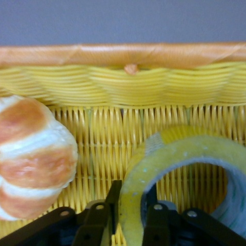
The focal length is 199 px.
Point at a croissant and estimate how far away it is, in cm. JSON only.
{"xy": [27, 153], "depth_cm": 13.2}
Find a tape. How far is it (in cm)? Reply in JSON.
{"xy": [206, 148], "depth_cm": 13.2}
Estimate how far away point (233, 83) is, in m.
0.140
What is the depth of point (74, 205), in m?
0.188
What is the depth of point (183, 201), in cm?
18.8
